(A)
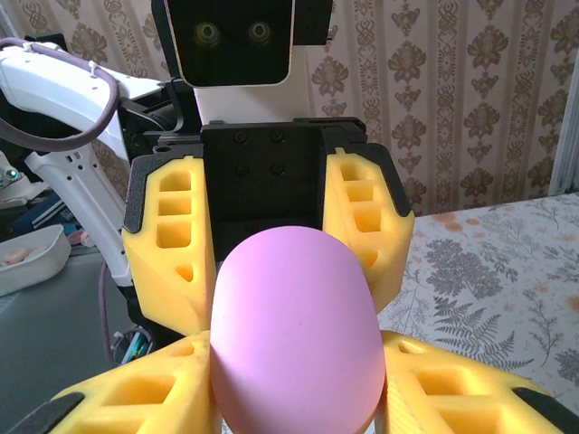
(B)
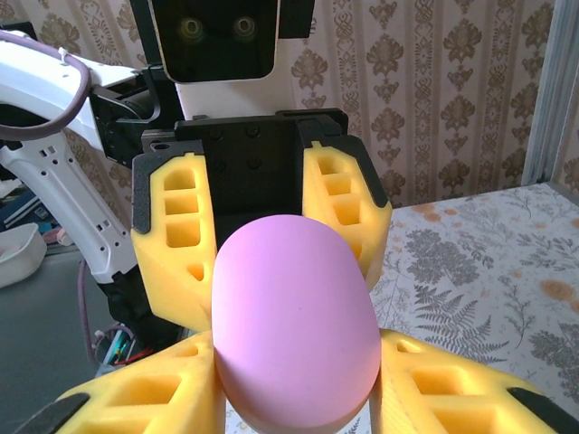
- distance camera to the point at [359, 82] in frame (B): 68 centimetres
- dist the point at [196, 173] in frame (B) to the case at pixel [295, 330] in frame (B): 7 centimetres
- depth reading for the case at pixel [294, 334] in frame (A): 8 centimetres
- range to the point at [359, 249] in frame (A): 11 centimetres
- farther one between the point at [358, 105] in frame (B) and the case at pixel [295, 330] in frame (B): the point at [358, 105] in frame (B)
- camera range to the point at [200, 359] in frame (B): 8 centimetres
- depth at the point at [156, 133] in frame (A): 25 centimetres
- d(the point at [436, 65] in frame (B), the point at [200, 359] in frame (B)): 73 centimetres
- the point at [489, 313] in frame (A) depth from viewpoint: 49 centimetres
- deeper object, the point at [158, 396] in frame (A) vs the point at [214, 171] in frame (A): the point at [214, 171] in frame (A)
